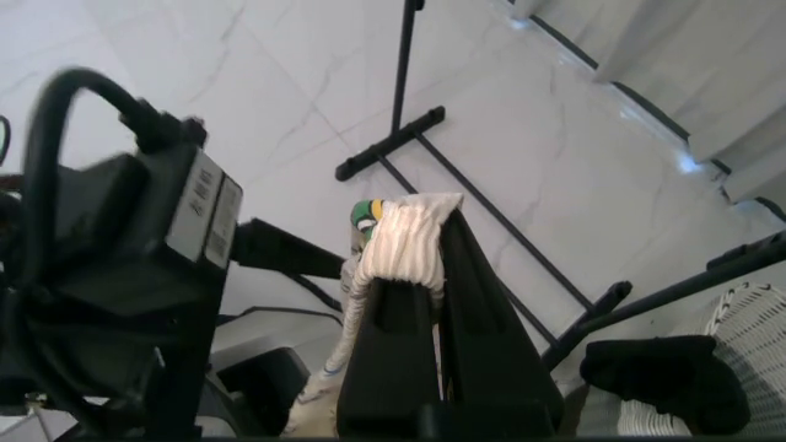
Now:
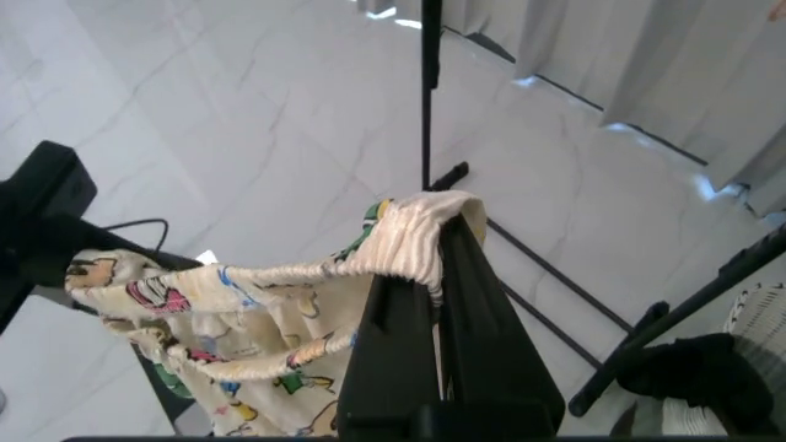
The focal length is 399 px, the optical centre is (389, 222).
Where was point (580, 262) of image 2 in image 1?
[549, 230]
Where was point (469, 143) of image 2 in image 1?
[448, 85]
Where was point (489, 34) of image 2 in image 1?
out of view
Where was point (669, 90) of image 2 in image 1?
[672, 55]
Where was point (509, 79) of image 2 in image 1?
[501, 18]
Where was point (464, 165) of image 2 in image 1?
[441, 110]
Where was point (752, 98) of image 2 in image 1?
[756, 76]
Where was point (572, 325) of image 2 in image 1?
[532, 297]
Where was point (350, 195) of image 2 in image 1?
[309, 128]
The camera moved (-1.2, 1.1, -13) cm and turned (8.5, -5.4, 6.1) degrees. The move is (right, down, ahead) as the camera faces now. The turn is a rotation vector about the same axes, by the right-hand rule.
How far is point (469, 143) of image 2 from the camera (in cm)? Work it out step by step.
Same point in image 1: (448, 85)
Lens distortion: small
Corrected for the turn = (448, 85) rotated by (-8.5, 5.4, -6.1) degrees = (472, 139)
Shift in y = 139 - 143 = -4 px, too small to triangulate
Estimated depth ≈ 148.7 cm
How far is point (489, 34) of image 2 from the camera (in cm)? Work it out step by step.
Same point in image 1: out of view, so can't triangulate
Estimated depth ≈ 177.1 cm
